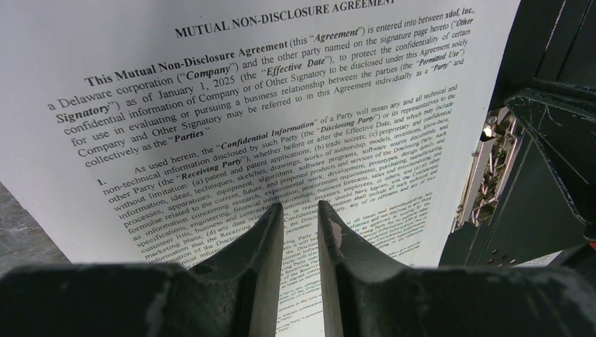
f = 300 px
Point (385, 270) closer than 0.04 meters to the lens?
no
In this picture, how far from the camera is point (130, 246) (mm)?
131 millimeters from the camera.
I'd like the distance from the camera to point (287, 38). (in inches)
Close to 4.2 inches.
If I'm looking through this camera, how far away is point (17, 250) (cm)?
Maybe 11.5 centimeters.
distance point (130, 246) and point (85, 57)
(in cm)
Around 8.0 centimeters.
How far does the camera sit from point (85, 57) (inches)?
Approximately 3.5 inches.
